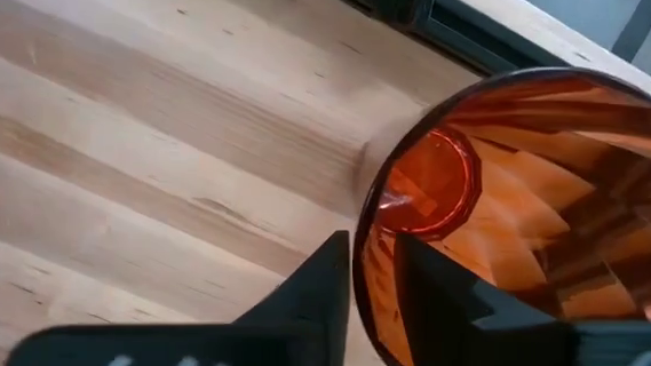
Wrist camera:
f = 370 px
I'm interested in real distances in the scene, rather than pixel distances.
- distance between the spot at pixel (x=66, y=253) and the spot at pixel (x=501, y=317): 21.9 centimeters
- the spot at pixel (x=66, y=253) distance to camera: 20.1 centimeters
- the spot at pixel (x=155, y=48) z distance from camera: 18.4 centimeters
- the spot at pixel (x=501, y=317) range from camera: 5.9 centimeters
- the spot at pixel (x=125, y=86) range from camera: 18.7 centimeters
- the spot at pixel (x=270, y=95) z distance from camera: 19.0 centimeters
